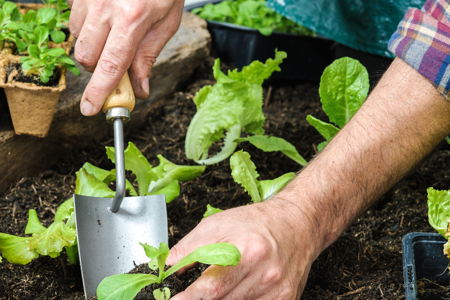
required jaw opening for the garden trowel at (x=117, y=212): 8 centimeters
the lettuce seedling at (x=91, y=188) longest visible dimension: 21 centimeters
